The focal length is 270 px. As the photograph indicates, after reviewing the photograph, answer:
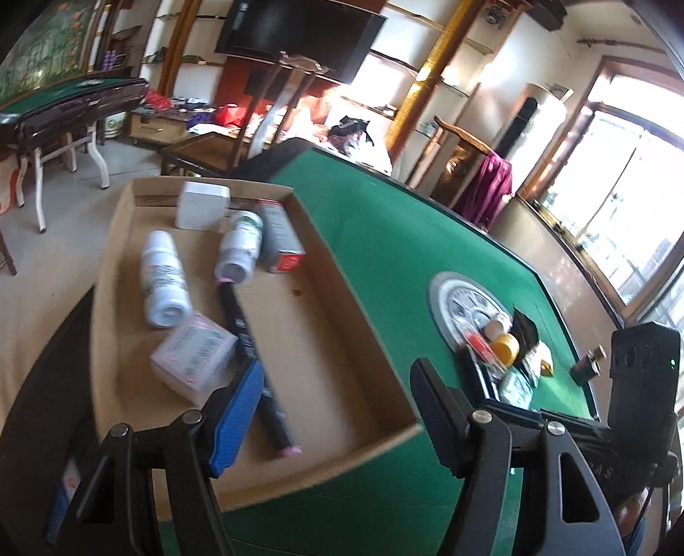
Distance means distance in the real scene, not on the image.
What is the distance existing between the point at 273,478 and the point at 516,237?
2164 mm

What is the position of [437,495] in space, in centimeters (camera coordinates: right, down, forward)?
(8.4, 18.5, 16.7)

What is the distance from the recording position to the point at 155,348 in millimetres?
158

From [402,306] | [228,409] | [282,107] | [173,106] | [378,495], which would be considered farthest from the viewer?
[173,106]

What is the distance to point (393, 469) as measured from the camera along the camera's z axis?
0.176 metres

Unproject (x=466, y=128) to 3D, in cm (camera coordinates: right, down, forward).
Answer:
(97.5, -117.7, 172.9)

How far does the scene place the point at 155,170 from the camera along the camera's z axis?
1557 mm

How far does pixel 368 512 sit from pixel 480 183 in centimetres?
139.2

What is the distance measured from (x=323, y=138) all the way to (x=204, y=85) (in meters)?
1.339

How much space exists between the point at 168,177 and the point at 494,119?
7.443 ft

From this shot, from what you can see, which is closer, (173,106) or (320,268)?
(320,268)

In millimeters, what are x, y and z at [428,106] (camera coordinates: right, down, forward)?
(680, -1353, 1748)

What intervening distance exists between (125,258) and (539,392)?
0.569 m

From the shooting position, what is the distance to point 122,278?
0.178 m

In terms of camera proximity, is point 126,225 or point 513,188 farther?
point 513,188

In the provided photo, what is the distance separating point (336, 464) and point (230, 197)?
0.951 feet

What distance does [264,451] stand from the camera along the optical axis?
5.82 inches

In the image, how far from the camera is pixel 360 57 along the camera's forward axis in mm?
1521

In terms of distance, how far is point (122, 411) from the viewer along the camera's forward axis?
116 millimetres

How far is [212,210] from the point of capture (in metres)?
0.245

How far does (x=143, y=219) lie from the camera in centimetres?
22.7

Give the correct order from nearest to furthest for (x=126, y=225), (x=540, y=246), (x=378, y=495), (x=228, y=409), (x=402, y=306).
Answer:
(x=228, y=409) → (x=378, y=495) → (x=126, y=225) → (x=402, y=306) → (x=540, y=246)

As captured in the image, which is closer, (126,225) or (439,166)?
(126,225)
